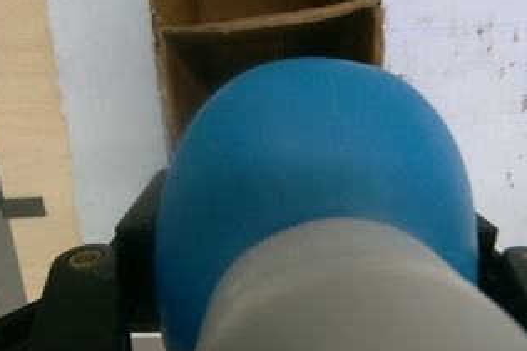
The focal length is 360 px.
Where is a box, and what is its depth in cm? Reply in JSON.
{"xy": [216, 7], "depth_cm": 30.7}
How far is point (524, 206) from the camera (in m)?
0.350
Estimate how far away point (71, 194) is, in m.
0.368
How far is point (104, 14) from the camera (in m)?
0.318
